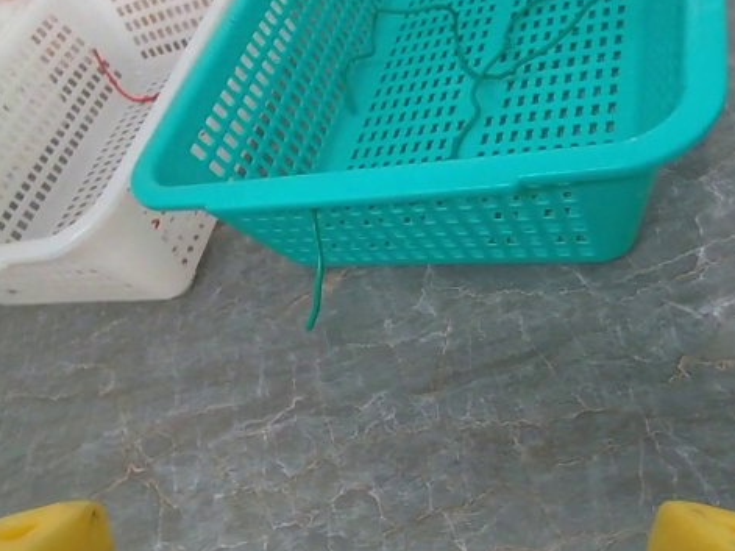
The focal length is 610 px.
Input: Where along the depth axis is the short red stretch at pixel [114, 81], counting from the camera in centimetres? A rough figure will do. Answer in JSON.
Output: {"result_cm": 60}
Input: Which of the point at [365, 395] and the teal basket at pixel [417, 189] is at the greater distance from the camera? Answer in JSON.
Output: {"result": "point at [365, 395]"}
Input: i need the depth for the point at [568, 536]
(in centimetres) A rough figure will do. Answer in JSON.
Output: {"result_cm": 23}
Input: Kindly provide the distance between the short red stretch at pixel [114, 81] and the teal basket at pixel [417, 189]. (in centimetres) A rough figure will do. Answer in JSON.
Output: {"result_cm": 48}
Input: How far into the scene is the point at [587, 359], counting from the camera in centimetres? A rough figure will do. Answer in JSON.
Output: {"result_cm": 27}
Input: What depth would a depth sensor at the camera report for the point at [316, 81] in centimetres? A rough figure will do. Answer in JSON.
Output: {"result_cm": 42}
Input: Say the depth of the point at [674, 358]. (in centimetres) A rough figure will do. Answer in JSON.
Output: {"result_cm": 25}
